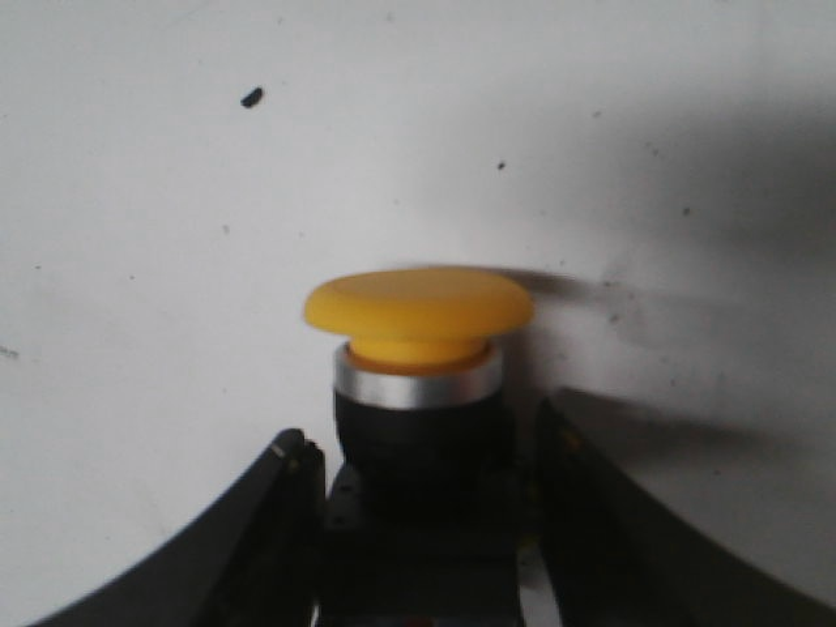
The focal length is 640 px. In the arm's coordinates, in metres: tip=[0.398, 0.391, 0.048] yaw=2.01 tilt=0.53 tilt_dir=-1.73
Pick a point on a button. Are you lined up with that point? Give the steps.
Button: pixel (418, 314)
Going straight down, the gripper lands at: (430, 474)
Gap right in the image ≈ 0.004 m
Gap up in the image ≈ 0.030 m
Image right, in the arm's axes = (cos(yaw), sin(yaw)) = (cos(2.01), sin(2.01)) = (-0.425, 0.905)
Image up, in the arm's axes = (-sin(yaw), cos(yaw)) = (-0.905, -0.425)
Move = gap right × image right + gap up × image up = 0.004 × (-0.425, 0.905) + 0.030 × (-0.905, -0.425) = (-0.029, -0.009) m
Target = tip + move = (0.398, 0.391) + (-0.029, -0.009) = (0.369, 0.382) m
Distance to move = √((-0.029)² + (-0.009)²) = 0.030 m
Lined up (within 0.02 m)? 0.030 ≥ 0.02, so no
